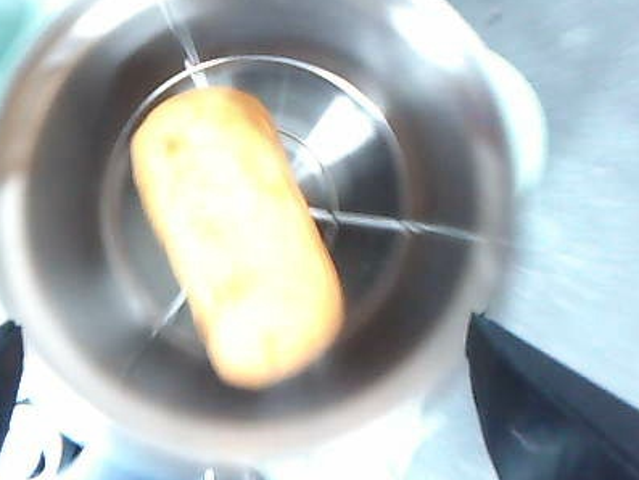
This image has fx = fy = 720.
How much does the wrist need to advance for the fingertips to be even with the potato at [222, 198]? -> 3.2 in.
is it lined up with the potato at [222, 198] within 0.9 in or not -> Yes.
